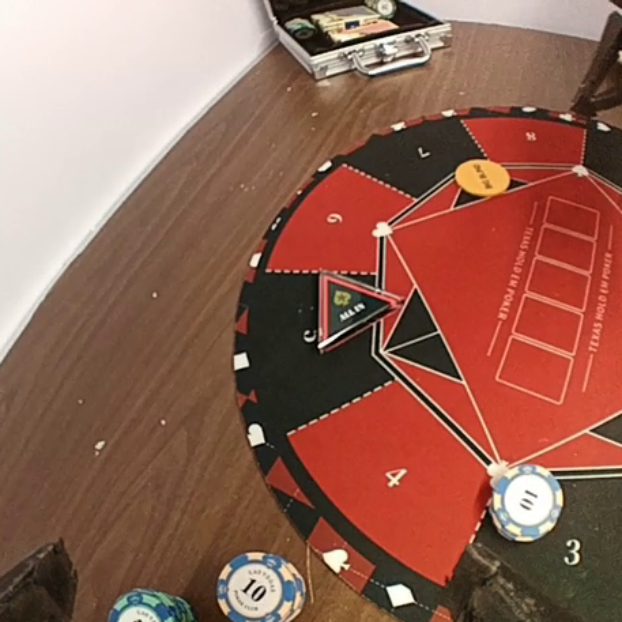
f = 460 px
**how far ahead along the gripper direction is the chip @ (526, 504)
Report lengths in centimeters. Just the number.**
8.9

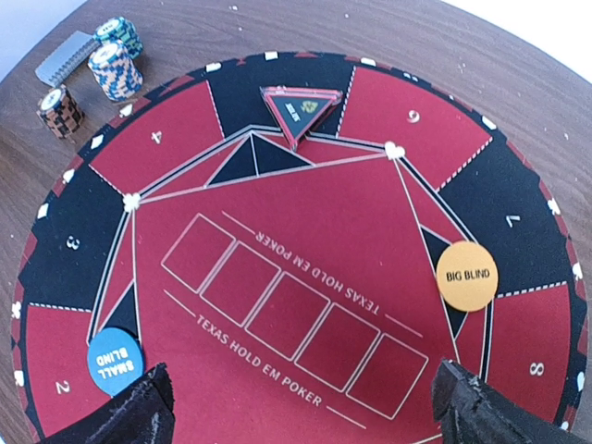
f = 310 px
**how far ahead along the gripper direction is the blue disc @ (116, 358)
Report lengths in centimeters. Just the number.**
5.8

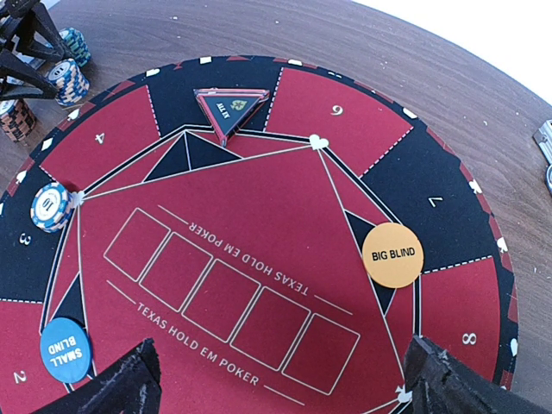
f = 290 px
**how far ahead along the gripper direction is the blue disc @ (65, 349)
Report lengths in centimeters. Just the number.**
3.4

